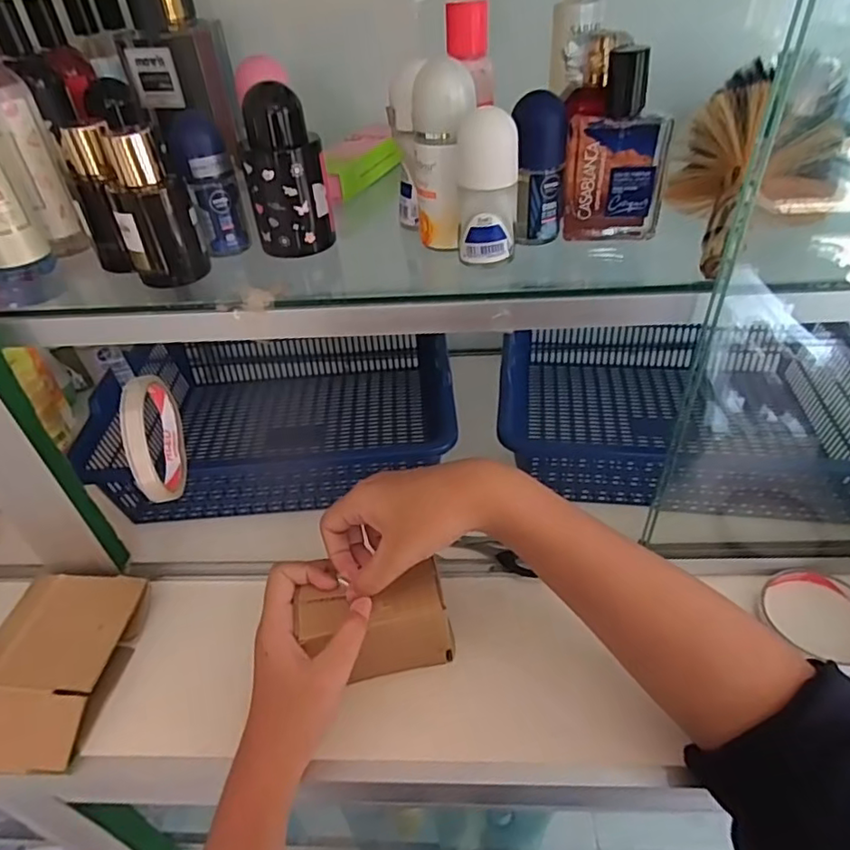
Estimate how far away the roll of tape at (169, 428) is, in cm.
42.0
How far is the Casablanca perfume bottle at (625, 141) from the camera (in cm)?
36.2
